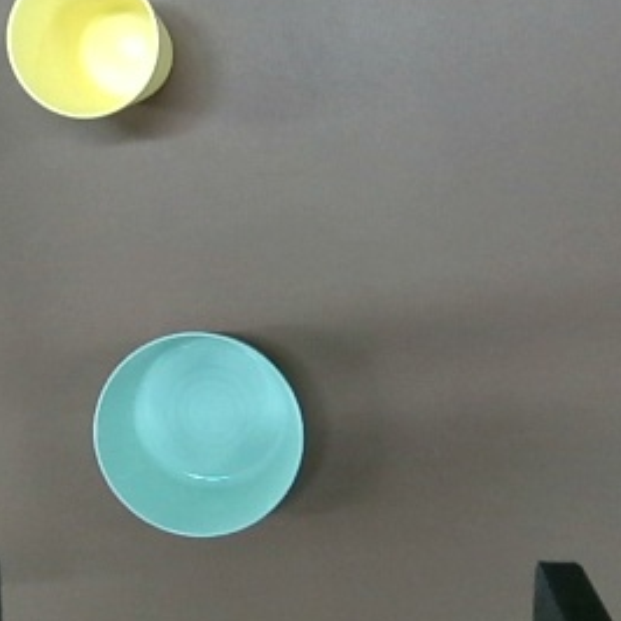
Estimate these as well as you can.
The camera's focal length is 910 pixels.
[request] Measure the width of the bowl from the image. Give it in mm. Answer in JSON.
[reply] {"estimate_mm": 123}
